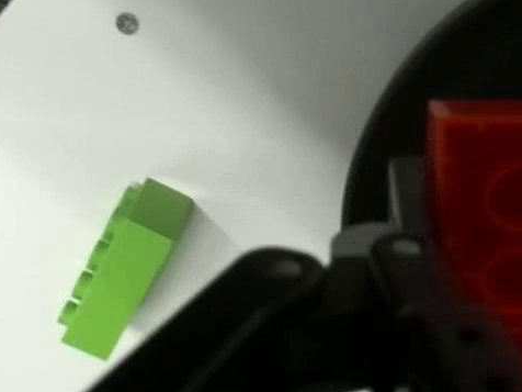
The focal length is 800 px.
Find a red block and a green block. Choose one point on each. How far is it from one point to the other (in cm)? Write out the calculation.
Red block: at (518, 152), depth ~ 15.4 cm
Green block: at (152, 212), depth ~ 29.3 cm
Gap across the image ~ 10.7 cm
Depth gap = 29.3 - 15.4 = 13.9 cm
Distance = sqrt(gap across the image**2 + depth gap**2) = sqrt(10.7**2 + 13.9**2) = 17.5 cm
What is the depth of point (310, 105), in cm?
29.5
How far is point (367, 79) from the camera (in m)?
0.290
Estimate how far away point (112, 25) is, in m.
0.283
